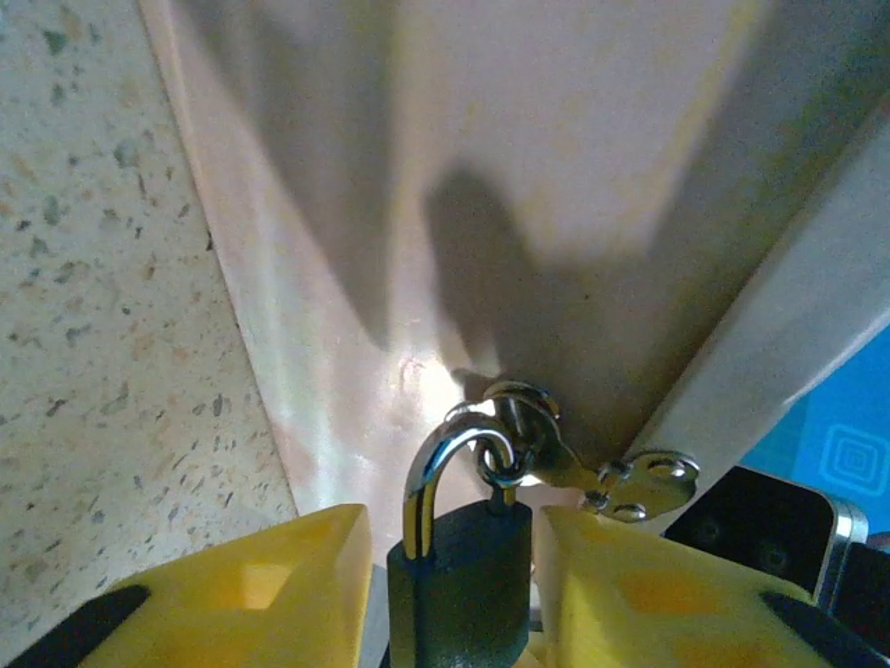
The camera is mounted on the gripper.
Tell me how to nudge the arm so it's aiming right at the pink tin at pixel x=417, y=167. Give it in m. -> Move the gripper 0.005 m left and 0.061 m up.
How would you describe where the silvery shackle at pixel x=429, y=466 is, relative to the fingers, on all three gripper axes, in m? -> Travel 0.003 m left, 0.021 m up and 0.007 m back.
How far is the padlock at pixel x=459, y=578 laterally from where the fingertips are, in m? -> 0.001 m right to line up with the padlock at pixel x=459, y=578.
